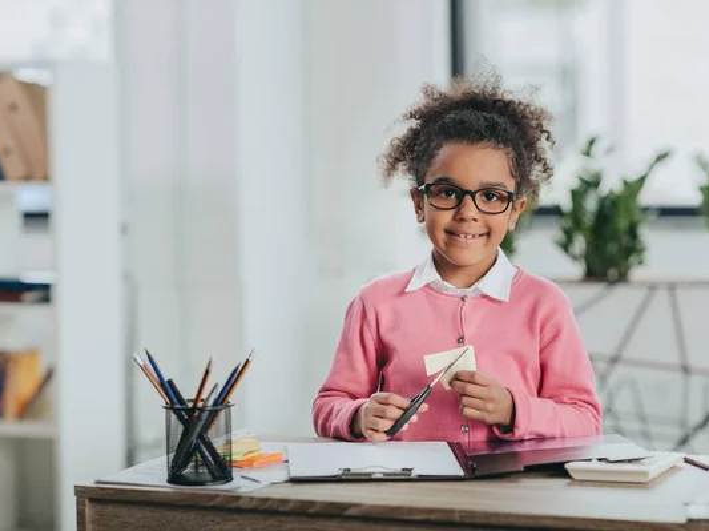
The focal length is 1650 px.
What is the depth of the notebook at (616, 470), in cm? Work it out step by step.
Edges: (568, 474), (682, 462)
Physical size parallel to the image plane ≈ 14.5 cm
Apparent size = sqrt((682 - 568)^2 + (474 - 462)^2) = 115 px
Distance = focal length * physical size / apparent size = 1650 * 14.5 / 115 = 208.0 cm
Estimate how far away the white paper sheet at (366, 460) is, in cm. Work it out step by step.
Edges: (288, 461), (457, 459)
Physical size parallel to the image plane ≈ 22.4 cm
Apparent size = sqrt((457 - 288)^2 + (461 - 459)^2) = 169 px
Distance = focal length * physical size / apparent size = 1650 * 22.4 / 169 = 218.7 cm
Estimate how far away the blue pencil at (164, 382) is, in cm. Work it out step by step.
Edges: (144, 348), (181, 406)
Physical size parallel to the image plane ≈ 8.9 cm
Apparent size = sqrt((181 - 144)^2 + (406 - 348)^2) = 69 px
Distance = focal length * physical size / apparent size = 1650 * 8.9 / 69 = 212.8 cm
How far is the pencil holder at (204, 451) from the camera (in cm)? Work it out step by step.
Edges: (188, 404), (188, 485)
Physical size parallel to the image plane ≈ 10.4 cm
Apparent size = 485 - 404 = 81 px
Distance = focal length * physical size / apparent size = 1650 * 10.4 / 81 = 211.9 cm
